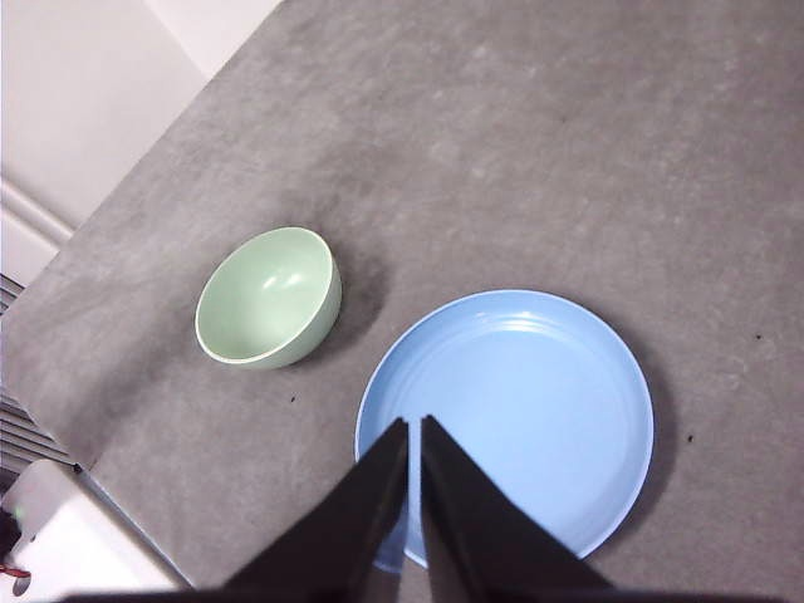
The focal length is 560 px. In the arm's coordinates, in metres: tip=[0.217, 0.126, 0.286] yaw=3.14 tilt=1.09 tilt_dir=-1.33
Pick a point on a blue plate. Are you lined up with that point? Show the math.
Blue plate: pixel (532, 382)
Going straight down, the gripper lands: below the image
Offset right in the image ≈ -0.020 m
Offset up in the image ≈ 0.149 m
Image right, in the arm's axes = (cos(yaw), sin(yaw)) = (cos(3.14), sin(3.14)) = (-1.000, 0.002)
Image up, in the arm's axes = (-sin(yaw), cos(yaw)) = (-0.002, -1.000)
Move = offset right × image right + offset up × image up = -0.020 × (-1.000, 0.002) + 0.149 × (-0.002, -1.000) = (0.020, -0.149) m
Goal = tip + move = (0.217, 0.126) + (0.020, -0.149) = (0.237, -0.023) m
Length of the move = √(0.020² + (-0.149)²) = 0.150 m
Lined up (within 0.02 m)? 0.150 ≥ 0.02, so no
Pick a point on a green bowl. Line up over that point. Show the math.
Green bowl: pixel (269, 304)
Going straight down, the gripper lands: below the image
Offset right in the image ≈ -0.257 m
Offset up in the image ≈ 0.280 m
Image right, in the arm's axes = (cos(yaw), sin(yaw)) = (cos(3.14), sin(3.14)) = (-1.000, 0.002)
Image up, in the arm's axes = (-sin(yaw), cos(yaw)) = (-0.002, -1.000)
Move = offset right × image right + offset up × image up = -0.257 × (-1.000, 0.002) + 0.280 × (-0.002, -1.000) = (0.256, -0.281) m
Goal = tip + move = (0.217, 0.126) + (0.256, -0.281) = (0.473, -0.155) m
Length of the move = √(0.256² + (-0.281)²) = 0.380 m
Lined up before moving (within 0.02 m)? 0.380 ≥ 0.02, so no
